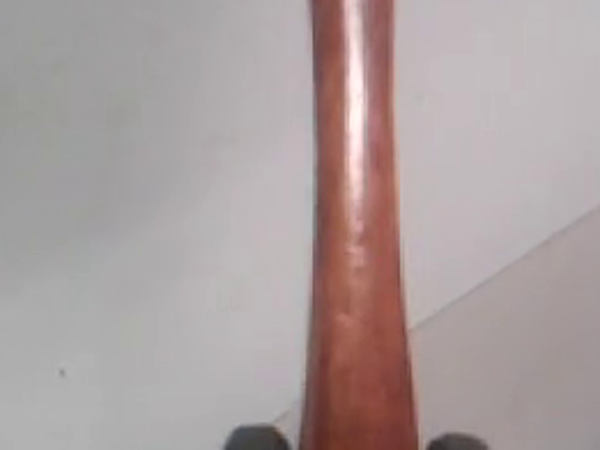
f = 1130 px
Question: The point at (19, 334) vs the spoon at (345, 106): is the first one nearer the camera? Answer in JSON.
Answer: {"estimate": false}

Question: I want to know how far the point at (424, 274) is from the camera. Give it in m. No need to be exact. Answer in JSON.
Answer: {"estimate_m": 0.47}

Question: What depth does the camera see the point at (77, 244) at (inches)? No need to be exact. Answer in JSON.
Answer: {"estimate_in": 12}

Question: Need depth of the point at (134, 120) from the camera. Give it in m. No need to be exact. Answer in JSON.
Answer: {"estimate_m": 0.30}

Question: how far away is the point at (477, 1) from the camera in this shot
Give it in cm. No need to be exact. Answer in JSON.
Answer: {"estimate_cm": 36}

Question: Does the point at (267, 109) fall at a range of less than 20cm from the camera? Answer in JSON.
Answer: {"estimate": false}

